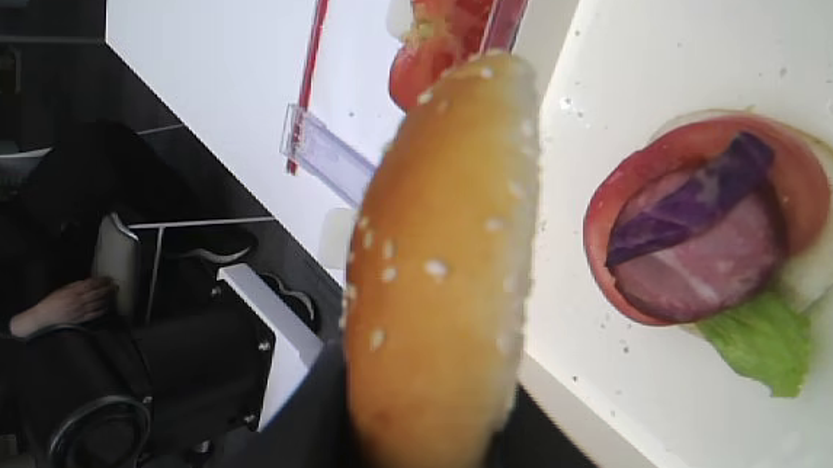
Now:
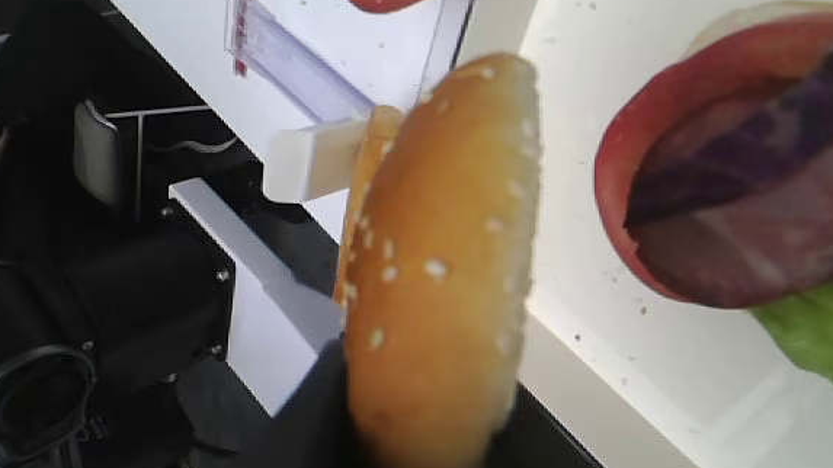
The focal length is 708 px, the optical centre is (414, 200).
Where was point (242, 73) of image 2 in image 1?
[292, 171]
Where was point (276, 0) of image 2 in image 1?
[328, 113]
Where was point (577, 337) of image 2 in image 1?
[575, 379]
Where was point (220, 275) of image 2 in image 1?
[262, 345]
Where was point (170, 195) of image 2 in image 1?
[219, 277]
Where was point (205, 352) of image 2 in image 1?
[240, 421]
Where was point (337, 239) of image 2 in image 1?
hidden
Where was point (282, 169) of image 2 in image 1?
[334, 240]
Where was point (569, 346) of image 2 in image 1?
[568, 387]
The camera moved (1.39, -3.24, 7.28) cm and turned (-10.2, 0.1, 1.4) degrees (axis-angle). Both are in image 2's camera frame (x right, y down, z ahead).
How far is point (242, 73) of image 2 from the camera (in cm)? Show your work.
Match in image 1: (292, 171)
Lens distortion: small
Corrected for the turn = (292, 171) rotated by (10.2, -0.1, -1.4) degrees = (286, 46)
Parallax in x = 286 - 242 = 44 px
Pixels from centre = 286 - 414 = -128 px
Depth = (focal length * move right - pixels from centre * move ahead) / parallax = (708 * 1.39 - (-128) * 7.28) / 44 = (984.12 - (-931.84)) / 44 = 1915.96 / 44 = 43.5 cm
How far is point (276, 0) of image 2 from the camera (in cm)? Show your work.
Match in image 1: (328, 113)
Lens distortion: small
Corrected for the turn = (328, 113) rotated by (10.2, -0.1, -1.4) degrees = (320, -17)
Parallax in x = 320 - 276 = 44 px
Pixels from centre = 320 - 414 = -94 px
Depth = (focal length * move right - pixels from centre * move ahead) / parallax = (708 * 1.39 - (-94) * 7.28) / 44 = (984.12 - (-684.32)) / 44 = 1668.44 / 44 = 37.9 cm
